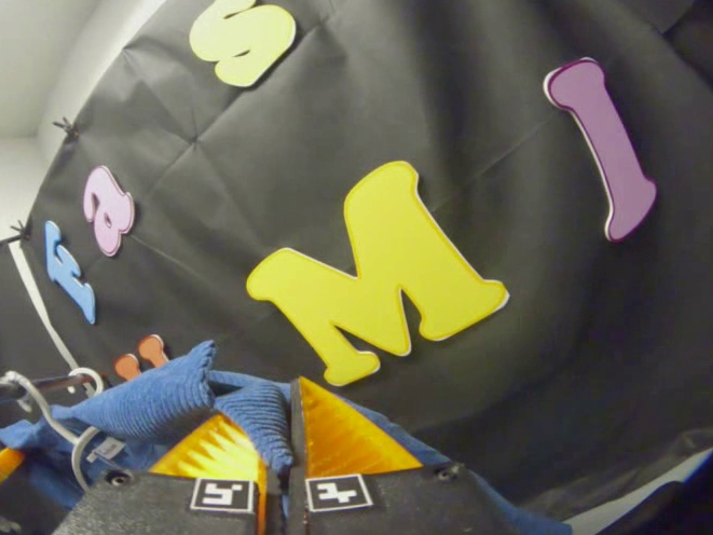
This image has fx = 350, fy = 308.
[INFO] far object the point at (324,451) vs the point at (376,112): the point at (376,112)
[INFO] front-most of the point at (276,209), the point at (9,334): the point at (276,209)
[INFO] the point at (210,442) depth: 9.3 cm
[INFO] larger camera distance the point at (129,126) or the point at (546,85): the point at (129,126)
